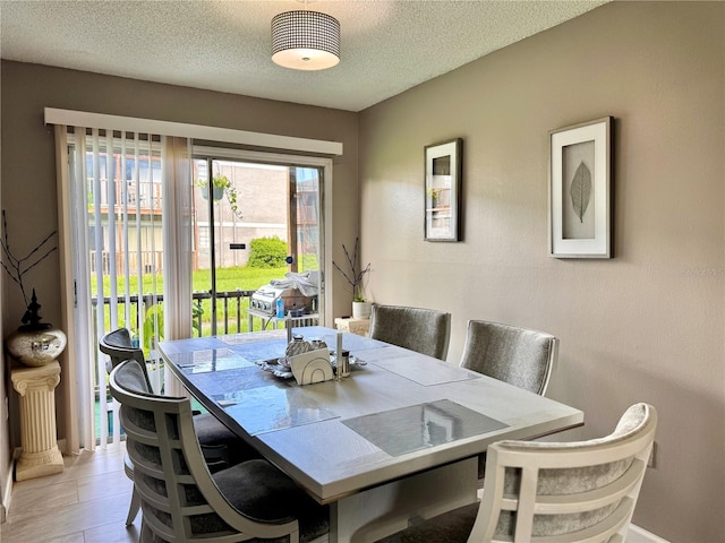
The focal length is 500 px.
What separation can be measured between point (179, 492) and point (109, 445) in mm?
2400

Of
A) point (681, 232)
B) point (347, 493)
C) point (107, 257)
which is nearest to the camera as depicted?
point (347, 493)

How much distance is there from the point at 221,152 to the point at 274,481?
2.68m

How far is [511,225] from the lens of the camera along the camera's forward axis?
2865 millimetres

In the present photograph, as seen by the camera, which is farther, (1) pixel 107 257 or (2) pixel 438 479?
(1) pixel 107 257

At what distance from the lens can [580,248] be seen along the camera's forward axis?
2.44m

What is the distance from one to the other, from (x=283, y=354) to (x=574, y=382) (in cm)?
149

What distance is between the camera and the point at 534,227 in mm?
2725

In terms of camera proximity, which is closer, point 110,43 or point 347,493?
point 347,493

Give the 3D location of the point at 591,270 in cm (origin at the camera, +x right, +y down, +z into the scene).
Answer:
(112, 0, 243)

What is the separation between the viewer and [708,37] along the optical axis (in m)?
1.96

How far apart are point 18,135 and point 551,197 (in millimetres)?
3172

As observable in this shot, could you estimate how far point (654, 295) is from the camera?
7.14 feet

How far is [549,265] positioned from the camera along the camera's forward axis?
263 cm

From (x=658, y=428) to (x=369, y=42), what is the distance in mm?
2390

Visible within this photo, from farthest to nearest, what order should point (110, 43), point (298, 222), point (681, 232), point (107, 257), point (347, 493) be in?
point (298, 222)
point (107, 257)
point (110, 43)
point (681, 232)
point (347, 493)

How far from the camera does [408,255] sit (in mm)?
3732

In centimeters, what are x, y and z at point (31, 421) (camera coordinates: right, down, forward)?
(-191, 87, 286)

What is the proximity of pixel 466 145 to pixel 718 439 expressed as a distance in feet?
6.72

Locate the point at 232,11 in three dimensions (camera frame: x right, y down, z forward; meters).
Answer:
(-0.62, -1.25, 2.37)

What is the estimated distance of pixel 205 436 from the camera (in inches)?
85.2

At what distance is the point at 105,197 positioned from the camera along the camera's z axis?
3.24 meters

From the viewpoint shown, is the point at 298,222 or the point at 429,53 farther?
the point at 298,222
